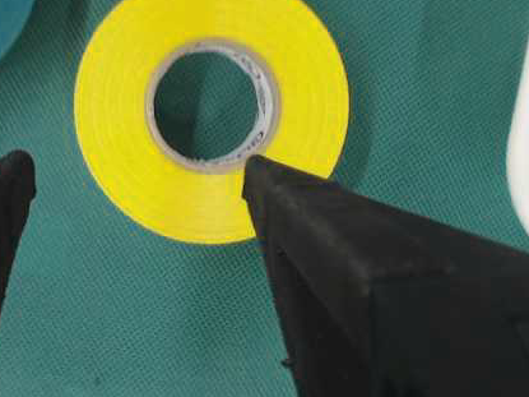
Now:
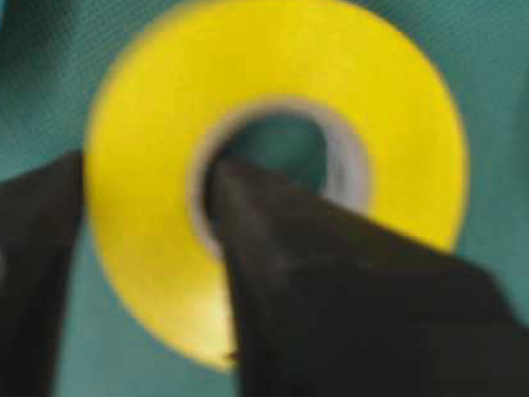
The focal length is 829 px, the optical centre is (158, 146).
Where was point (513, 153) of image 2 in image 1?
[417, 93]
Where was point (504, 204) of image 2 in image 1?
[416, 133]
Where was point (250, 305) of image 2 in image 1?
on the gripper
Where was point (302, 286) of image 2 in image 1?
on the gripper
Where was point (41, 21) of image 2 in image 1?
[63, 9]
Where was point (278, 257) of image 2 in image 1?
on the gripper
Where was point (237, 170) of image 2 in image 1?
on the gripper
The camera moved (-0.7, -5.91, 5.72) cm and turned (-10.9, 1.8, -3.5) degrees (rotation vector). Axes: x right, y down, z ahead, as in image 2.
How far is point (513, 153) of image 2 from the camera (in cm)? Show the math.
Same point in image 1: (417, 93)
Lens distortion: small
Without the rotation = (417, 93) rotated by (10.9, -1.8, 3.5) degrees = (403, -52)
Shift in y = -52 − 153 = -205 px
Pixels from centre = -52 − 146 = -198 px
Depth = (focal length × move down − pixels from centre × move ahead) ÷ shift = (829 × (-5.91) − (-198) × 5.72) ÷ (-205) = (-4899.39 − (-1132.56)) ÷ (-205) = -3766.83 ÷ (-205) = 18.4 cm
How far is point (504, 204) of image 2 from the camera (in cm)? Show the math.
Same point in image 1: (416, 133)
Lens distortion: small
Without the rotation = (416, 133) rotated by (10.9, -1.8, 3.5) degrees = (398, -11)
Shift in y = -11 − 204 = -215 px
Pixels from centre = -11 − 146 = -157 px
Depth = (focal length × move down − pixels from centre × move ahead) ÷ shift = (829 × (-5.91) − (-157) × 5.72) ÷ (-215) = (-4899.39 − (-898.04)) ÷ (-215) = -4001.35 ÷ (-215) = 18.6 cm
